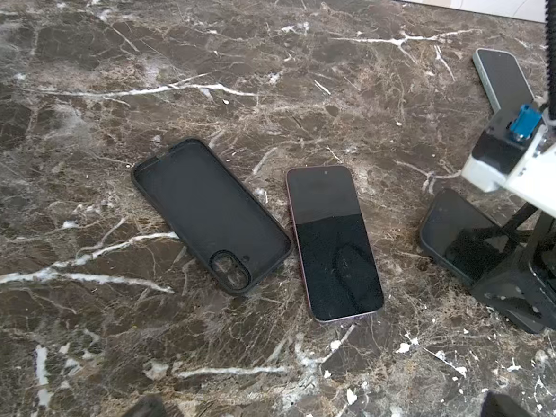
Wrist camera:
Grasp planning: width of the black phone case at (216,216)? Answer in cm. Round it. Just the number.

7

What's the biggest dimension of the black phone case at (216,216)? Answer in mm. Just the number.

147

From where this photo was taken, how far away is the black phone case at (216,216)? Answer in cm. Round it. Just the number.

29

